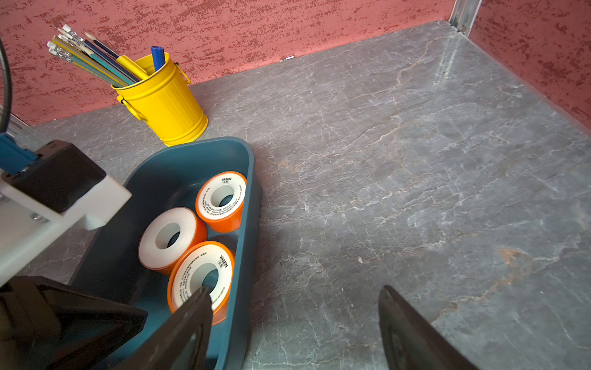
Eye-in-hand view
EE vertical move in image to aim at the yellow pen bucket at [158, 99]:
Up
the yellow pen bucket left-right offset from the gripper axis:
20.4 centimetres to the left
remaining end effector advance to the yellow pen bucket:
26.9 centimetres
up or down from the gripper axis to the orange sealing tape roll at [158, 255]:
Down
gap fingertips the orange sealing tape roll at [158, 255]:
19.9 centimetres
